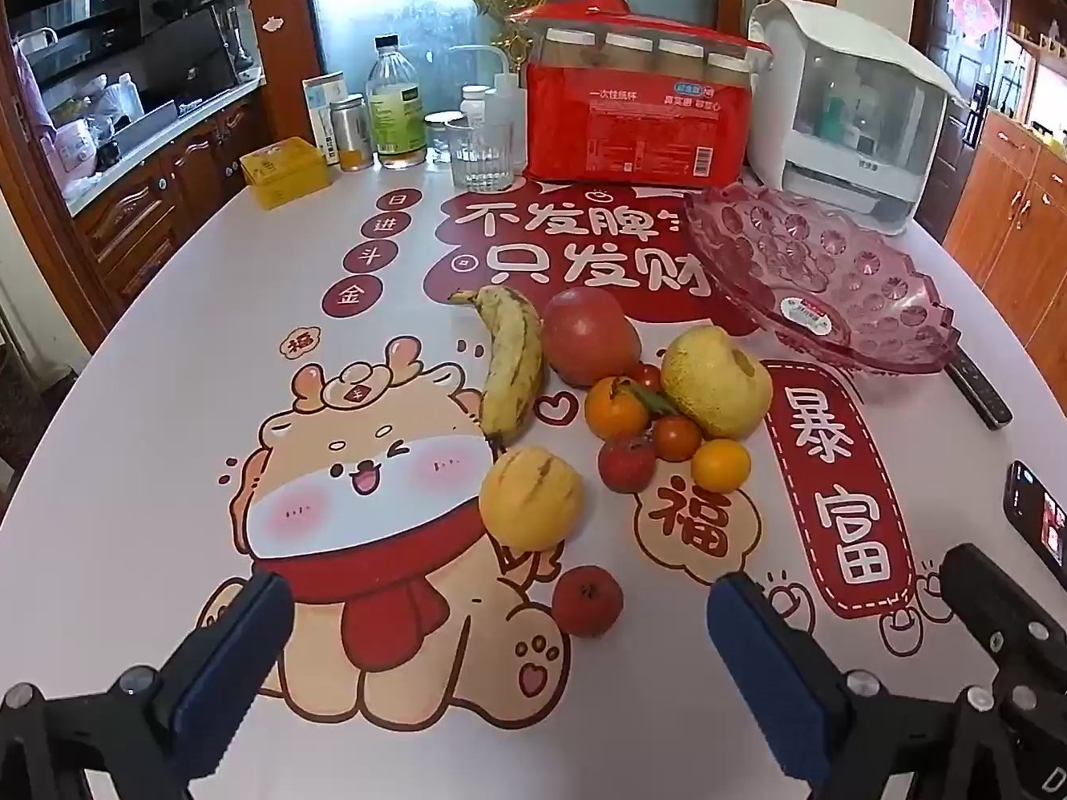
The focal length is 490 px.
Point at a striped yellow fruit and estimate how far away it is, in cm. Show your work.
Location: (532, 499)
Edges: (504, 545), (555, 455)
Size in pixels = sqrt((555 - 504)^2 + (545 - 455)^2) = 103 px
Real size: about 5.1 cm
Distance from the camera = focal length * real size / size in pixels = 490 * 5.1 / 103 = 24.3 cm
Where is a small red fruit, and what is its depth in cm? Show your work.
Location: (587, 601)
Edges: (551, 602), (624, 602)
Size in pixels = 624 - 551 = 73 px
Real size: about 3.4 cm
Distance from the camera = focal length * real size / size in pixels = 490 * 3.4 / 73 = 22.8 cm
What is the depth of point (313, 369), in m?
0.361
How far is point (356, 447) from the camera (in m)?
0.311
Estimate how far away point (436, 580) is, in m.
0.255
